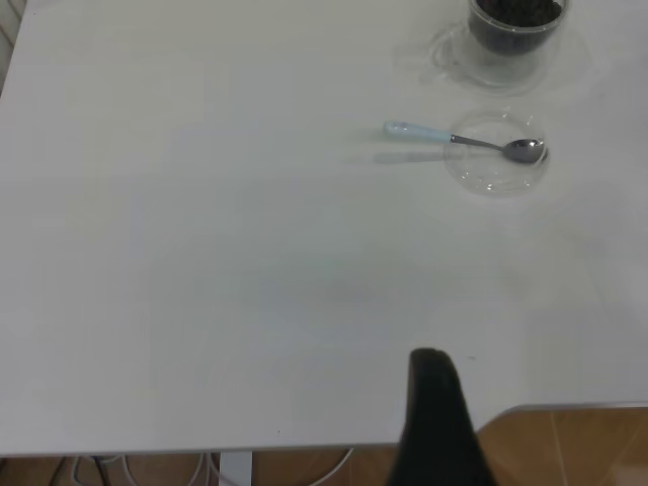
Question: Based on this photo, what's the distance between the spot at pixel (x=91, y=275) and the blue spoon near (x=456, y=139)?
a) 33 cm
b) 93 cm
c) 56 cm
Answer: a

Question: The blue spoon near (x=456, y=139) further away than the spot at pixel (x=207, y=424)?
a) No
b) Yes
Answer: b

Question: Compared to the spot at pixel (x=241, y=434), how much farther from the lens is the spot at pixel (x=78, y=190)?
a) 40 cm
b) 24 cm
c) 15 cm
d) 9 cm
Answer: d

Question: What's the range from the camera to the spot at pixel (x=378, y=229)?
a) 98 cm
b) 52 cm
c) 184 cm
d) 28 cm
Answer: b

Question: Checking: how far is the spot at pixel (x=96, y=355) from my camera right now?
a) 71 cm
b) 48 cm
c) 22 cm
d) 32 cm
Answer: b

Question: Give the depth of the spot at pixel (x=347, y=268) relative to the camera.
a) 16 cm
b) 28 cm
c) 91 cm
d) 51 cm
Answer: d

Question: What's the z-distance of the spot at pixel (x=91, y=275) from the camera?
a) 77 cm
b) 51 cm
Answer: b

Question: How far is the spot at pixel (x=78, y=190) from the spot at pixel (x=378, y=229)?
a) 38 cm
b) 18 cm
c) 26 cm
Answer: c

